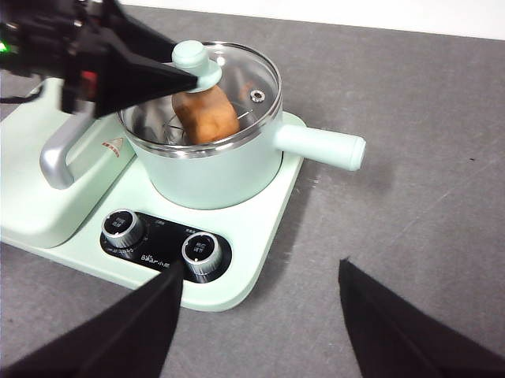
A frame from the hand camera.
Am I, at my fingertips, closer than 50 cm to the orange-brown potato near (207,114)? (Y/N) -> Y
